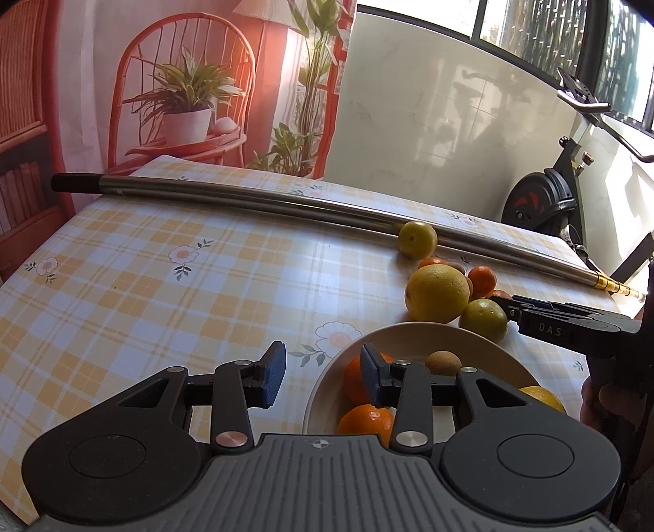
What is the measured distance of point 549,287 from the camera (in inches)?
14.49

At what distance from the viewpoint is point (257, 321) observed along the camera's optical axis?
242mm

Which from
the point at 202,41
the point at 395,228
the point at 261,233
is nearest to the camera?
the point at 261,233

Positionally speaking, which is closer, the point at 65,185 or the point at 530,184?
the point at 65,185

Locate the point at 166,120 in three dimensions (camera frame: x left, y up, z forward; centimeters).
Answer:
(34.9, 35.3, 56.3)

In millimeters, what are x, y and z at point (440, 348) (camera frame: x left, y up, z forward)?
(-95, -57, 230)

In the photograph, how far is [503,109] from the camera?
45.33 inches

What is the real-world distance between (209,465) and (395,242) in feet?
1.159

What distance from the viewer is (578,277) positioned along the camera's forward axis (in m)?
0.388

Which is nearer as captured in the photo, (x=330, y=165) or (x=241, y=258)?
(x=241, y=258)

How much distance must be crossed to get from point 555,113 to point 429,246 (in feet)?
5.156

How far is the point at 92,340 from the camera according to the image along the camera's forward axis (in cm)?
18.8

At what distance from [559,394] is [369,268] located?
0.248 m

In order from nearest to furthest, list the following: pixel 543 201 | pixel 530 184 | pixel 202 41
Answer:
pixel 202 41 < pixel 543 201 < pixel 530 184

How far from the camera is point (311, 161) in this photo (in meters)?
1.138

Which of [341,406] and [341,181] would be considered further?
[341,181]

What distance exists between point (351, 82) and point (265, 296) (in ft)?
4.121

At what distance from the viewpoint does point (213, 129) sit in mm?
687

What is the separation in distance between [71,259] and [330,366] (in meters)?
0.293

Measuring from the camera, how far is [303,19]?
0.691m

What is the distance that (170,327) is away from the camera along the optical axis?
0.219 meters

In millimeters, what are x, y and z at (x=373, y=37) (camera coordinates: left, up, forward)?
(-227, 1043, 1015)

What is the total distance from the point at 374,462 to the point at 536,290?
42.0 cm
